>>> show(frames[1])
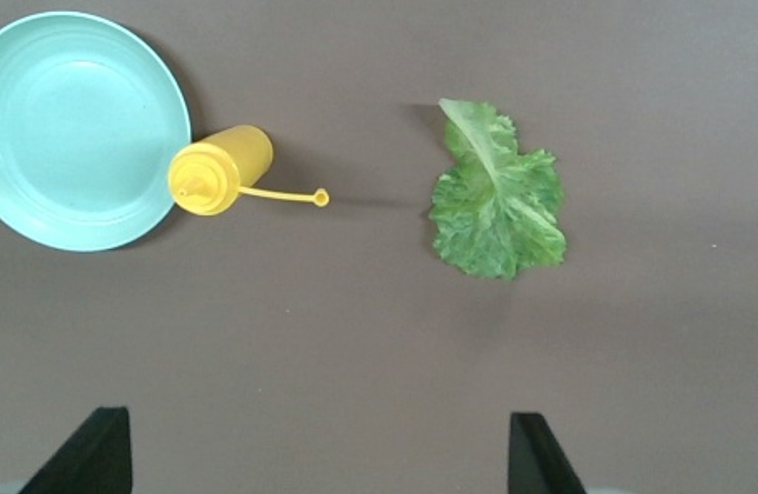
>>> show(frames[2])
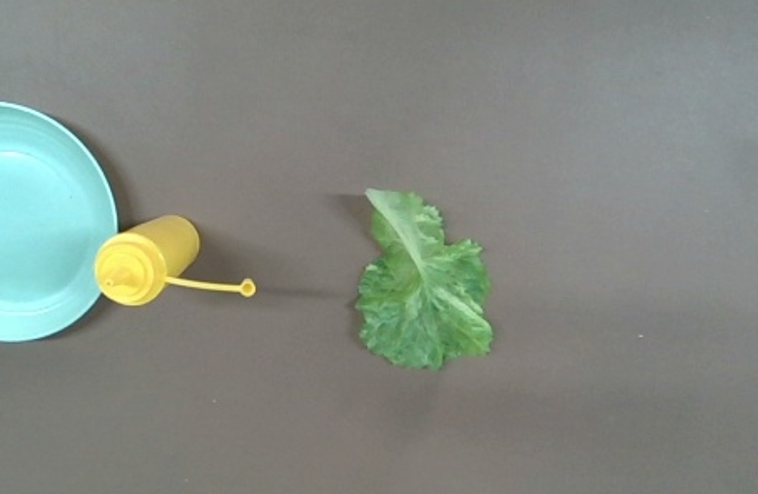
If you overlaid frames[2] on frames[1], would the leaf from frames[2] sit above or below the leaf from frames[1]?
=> below
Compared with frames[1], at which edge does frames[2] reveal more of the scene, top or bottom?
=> top
